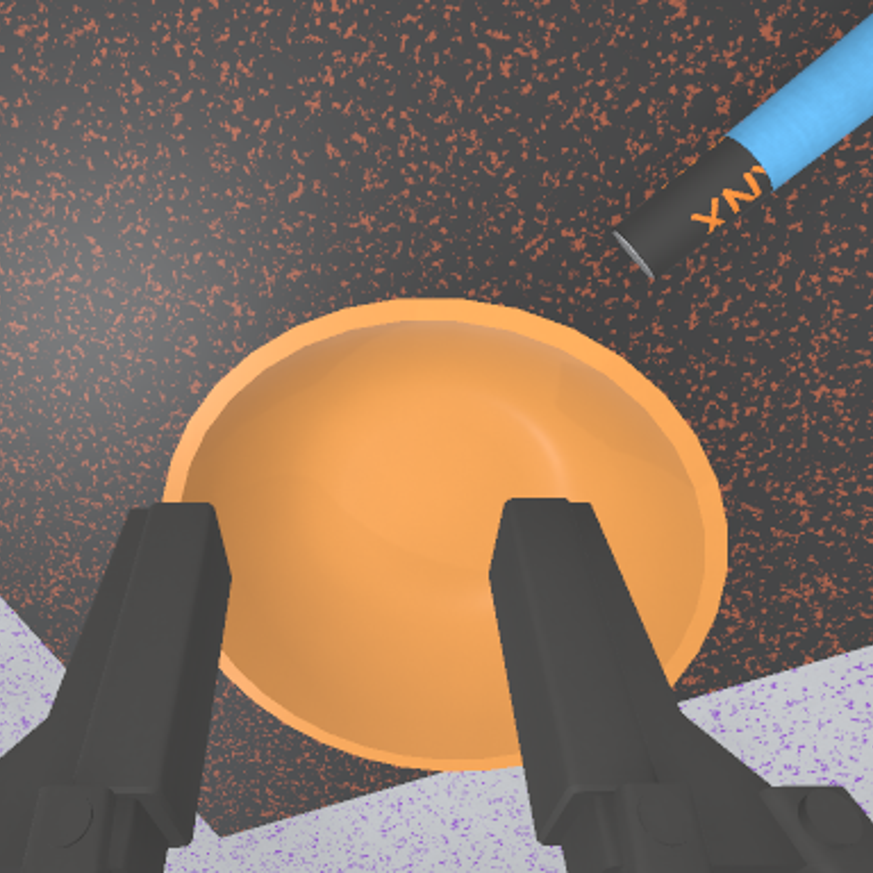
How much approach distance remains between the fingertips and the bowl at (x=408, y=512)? approx. 2.2cm
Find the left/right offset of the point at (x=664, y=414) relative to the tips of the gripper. 4.1cm to the right
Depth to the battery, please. approx. 8.7cm
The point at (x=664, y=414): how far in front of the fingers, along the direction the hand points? approx. 0.6cm
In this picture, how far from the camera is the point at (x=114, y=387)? approx. 13.0cm
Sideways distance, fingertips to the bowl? 1.0cm to the right
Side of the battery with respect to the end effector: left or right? right
